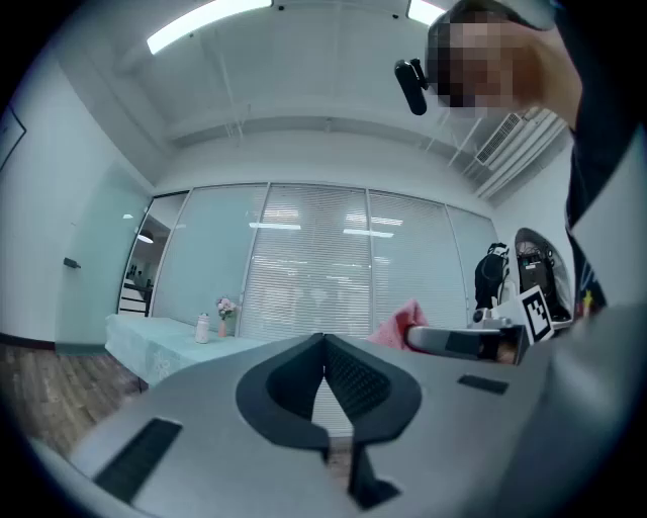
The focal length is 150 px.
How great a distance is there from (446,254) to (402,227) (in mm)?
596

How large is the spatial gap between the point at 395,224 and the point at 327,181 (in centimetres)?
88.9

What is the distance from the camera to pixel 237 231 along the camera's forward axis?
1370mm

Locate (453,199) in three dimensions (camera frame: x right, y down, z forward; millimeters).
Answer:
(1890, -866, 1745)

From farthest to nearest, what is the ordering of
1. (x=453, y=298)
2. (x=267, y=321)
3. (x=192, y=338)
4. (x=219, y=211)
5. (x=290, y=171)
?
1. (x=290, y=171)
2. (x=219, y=211)
3. (x=453, y=298)
4. (x=267, y=321)
5. (x=192, y=338)

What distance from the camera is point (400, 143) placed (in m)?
2.059

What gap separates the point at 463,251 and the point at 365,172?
1.553 meters

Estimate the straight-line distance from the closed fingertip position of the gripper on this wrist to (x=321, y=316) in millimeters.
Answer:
1138

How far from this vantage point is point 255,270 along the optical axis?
1.259m

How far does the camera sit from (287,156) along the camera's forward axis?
175.3 centimetres

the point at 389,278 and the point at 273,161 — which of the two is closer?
the point at 389,278

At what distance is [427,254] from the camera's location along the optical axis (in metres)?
1.410

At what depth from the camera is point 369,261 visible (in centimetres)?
135.1

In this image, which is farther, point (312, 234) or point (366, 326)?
point (312, 234)

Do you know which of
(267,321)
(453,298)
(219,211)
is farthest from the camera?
(219,211)

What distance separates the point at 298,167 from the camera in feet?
5.522

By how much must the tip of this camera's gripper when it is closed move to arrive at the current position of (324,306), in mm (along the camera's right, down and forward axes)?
(-5, 327, 1091)

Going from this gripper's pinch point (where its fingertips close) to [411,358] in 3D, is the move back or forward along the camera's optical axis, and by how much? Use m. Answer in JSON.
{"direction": "back", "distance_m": 0.048}

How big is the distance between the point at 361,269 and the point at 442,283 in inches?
34.72

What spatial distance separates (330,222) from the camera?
1471 mm

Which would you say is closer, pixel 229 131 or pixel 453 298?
pixel 453 298

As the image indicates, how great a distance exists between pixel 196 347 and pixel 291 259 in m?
0.946

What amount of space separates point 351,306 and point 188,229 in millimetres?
1872

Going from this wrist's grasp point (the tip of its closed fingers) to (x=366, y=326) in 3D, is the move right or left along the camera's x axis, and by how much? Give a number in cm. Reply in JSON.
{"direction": "right", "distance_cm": 34.1}

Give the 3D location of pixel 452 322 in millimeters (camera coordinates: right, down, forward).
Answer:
(1269, 624, 1177)

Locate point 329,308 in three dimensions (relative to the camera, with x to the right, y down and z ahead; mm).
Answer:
(44, 397, 1198)

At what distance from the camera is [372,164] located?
70.80 inches
